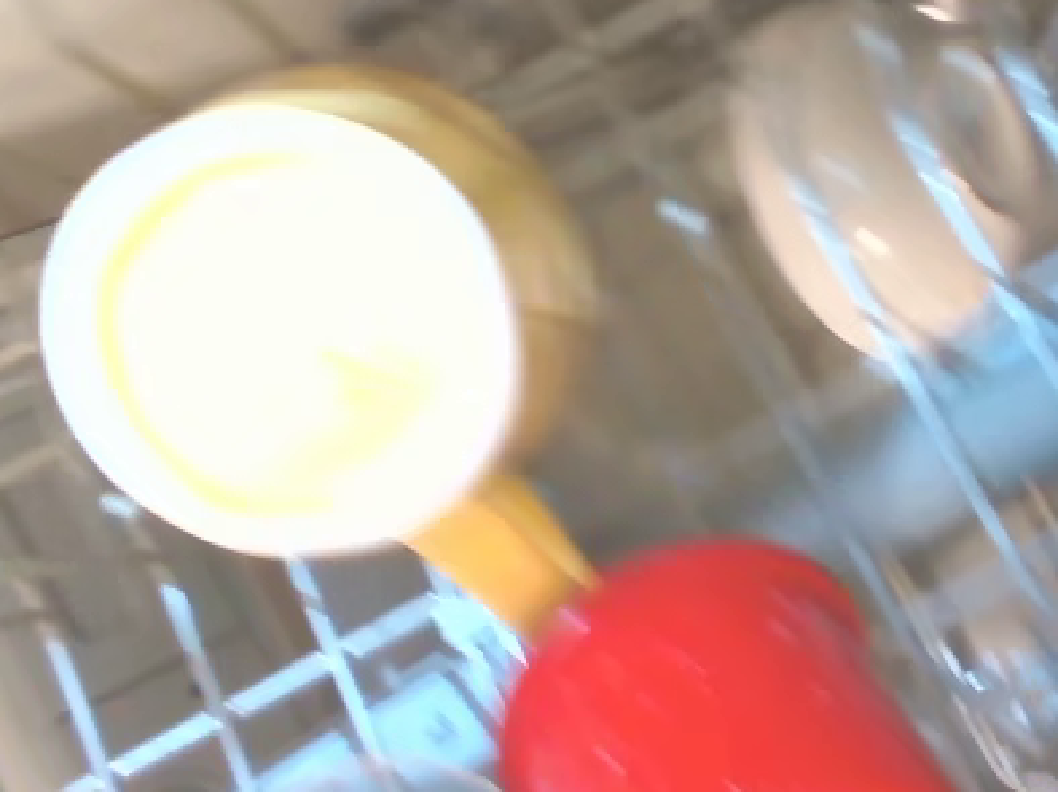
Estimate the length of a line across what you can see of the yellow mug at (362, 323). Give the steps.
Real size ≈ 10.5 cm
Opposite edges: (53, 239), (571, 380)
Apparent size = √((571 - 53)² + (380 - 239)²) = 537 px
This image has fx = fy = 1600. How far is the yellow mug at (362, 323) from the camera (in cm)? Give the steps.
Distance = focal length · real size / apparent size = 1600 · 10.5 / 537 = 31.3 cm
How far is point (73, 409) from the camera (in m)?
0.299
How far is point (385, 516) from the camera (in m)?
0.299
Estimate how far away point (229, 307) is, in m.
0.301
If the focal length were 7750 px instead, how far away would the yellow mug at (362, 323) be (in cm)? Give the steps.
Distance = focal length · real size / apparent size = 7750 · 10.5 / 537 = 151.5 cm
